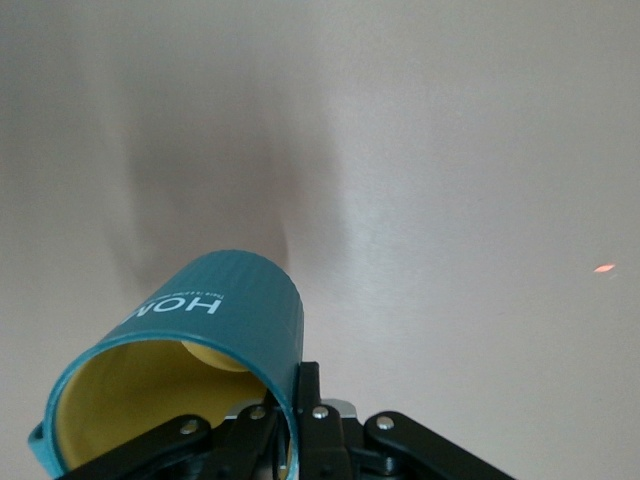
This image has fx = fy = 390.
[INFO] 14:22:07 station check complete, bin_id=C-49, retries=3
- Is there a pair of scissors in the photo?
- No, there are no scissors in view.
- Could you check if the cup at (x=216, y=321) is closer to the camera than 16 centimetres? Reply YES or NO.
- YES.
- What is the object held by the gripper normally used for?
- Holding drinks
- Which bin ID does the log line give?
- C-49
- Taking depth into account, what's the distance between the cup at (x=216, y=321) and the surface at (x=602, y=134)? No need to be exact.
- 26 centimetres.
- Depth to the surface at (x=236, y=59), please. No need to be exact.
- 23 centimetres.
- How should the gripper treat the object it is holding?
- Keep a firm but gentle grip on its wall and set it down slowly so it doesn't chip or fall.
